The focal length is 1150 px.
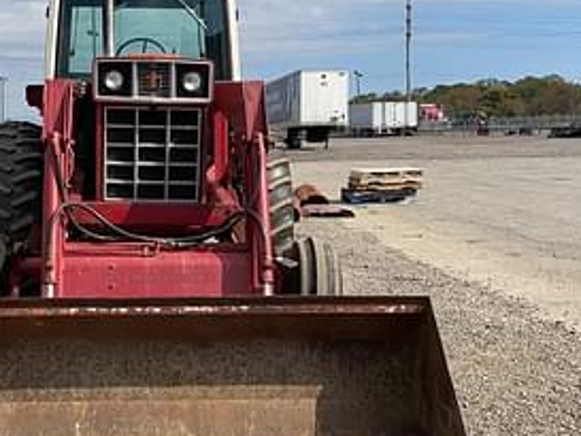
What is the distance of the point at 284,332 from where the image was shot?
5.74 metres

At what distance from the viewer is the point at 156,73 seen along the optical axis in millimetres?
7278

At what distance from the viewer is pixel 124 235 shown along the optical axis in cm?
721

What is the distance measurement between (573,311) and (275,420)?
499 centimetres

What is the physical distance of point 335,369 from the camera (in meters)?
5.77

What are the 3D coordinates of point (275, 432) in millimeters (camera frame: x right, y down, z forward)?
(-74, 1049, 5619)

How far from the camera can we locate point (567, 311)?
32.7 ft

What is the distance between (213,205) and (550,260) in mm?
6923

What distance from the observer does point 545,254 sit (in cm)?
1408

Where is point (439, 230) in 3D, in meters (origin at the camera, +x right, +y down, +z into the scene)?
(2.17, 0.19, 17.20)

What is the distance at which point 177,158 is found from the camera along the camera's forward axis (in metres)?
7.52

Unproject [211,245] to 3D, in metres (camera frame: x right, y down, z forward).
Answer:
(-0.49, 0.17, 7.13)

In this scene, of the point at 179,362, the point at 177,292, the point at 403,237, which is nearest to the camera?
the point at 179,362

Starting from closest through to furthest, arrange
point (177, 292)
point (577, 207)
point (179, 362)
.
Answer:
point (179, 362), point (177, 292), point (577, 207)

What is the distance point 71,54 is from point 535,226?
10.5m

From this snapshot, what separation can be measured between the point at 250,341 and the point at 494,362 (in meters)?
2.63

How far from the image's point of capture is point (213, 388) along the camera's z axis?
18.5 ft

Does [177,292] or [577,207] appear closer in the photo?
[177,292]

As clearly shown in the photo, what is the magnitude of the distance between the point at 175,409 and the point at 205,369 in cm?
25

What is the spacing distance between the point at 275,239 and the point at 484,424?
2037 mm

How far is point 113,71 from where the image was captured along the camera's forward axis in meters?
7.24

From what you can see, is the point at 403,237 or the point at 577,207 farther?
the point at 577,207
